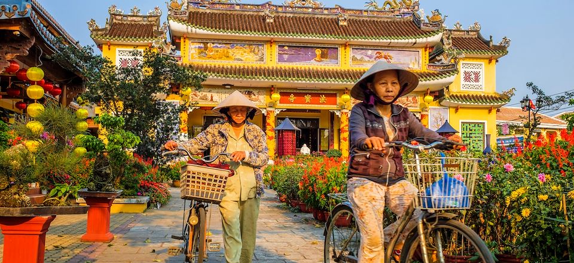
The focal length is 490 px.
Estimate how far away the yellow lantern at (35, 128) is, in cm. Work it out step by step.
Opposite edges: (26, 127), (43, 127)
Real span: about 17.6 cm
Span in pixels = 43 - 26 = 17 px
Distance = focal length * real span / span in pixels = 490 * 17.6 / 17 = 507.3 cm
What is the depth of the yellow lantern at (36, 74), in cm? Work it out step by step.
Opposite edges: (26, 74), (44, 74)
Real span: about 34.0 cm
Span in pixels = 44 - 26 = 18 px
Distance = focal length * real span / span in pixels = 490 * 34.0 / 18 = 925.6 cm
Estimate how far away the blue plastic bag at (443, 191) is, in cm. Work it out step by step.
Opposite edges: (424, 191), (469, 191)
Real span: about 25.5 cm
Span in pixels = 469 - 424 = 45 px
Distance = focal length * real span / span in pixels = 490 * 25.5 / 45 = 277.7 cm
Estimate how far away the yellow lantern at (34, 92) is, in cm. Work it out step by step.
Opposite edges: (26, 92), (44, 92)
Real span: about 35.3 cm
Span in pixels = 44 - 26 = 18 px
Distance = focal length * real span / span in pixels = 490 * 35.3 / 18 = 960.9 cm
